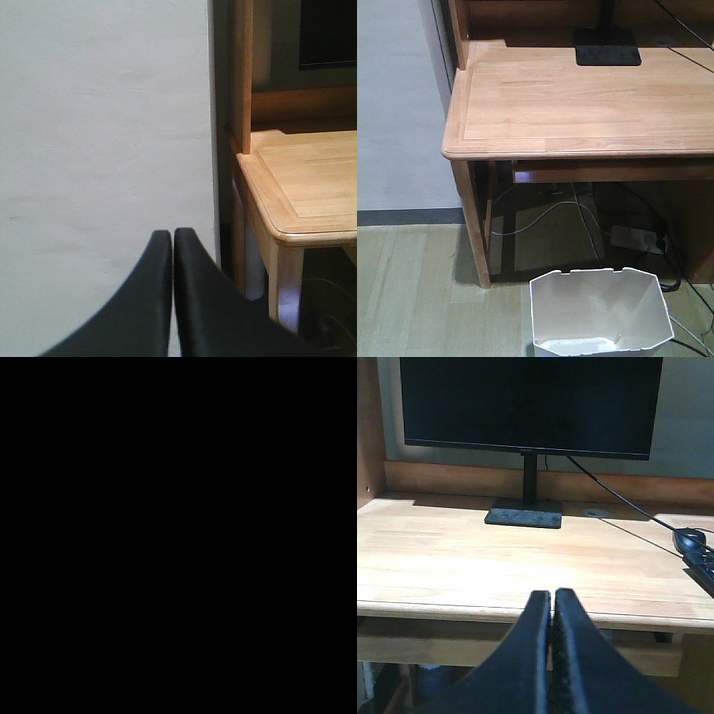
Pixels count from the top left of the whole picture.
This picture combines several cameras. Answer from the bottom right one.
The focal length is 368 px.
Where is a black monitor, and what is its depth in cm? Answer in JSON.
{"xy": [531, 405], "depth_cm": 77.5}
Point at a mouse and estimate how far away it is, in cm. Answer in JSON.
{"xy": [687, 539], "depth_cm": 73.2}
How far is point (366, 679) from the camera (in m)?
1.052
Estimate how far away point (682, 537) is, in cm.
74.2
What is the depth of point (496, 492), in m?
0.982
